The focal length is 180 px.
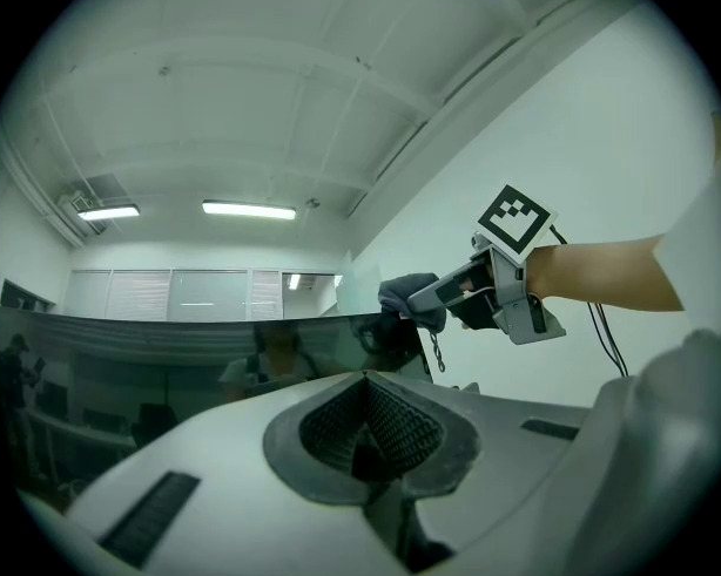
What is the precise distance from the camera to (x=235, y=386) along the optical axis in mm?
108

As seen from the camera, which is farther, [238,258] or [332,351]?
[238,258]

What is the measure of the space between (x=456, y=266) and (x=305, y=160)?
2.429 m

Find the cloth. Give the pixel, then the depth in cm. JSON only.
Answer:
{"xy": [404, 296], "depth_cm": 23.1}

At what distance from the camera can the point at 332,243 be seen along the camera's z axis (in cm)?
317.7

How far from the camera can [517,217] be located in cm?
12.0

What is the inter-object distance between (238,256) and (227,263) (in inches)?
8.09

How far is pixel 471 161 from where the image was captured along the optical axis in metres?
1.130

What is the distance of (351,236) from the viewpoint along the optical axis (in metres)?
3.452

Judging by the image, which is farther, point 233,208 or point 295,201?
point 295,201

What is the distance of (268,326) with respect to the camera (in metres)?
0.140

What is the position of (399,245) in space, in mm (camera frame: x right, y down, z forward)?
(451, -486, 1971)

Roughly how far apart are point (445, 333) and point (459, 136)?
1.985 m

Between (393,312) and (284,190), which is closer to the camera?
(393,312)

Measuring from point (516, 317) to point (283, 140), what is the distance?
2.793 metres

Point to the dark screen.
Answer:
(159,353)

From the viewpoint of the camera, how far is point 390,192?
7.905 ft

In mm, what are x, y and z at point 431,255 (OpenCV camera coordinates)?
(662, -306, 1569)

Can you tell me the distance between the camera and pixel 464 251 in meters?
1.268
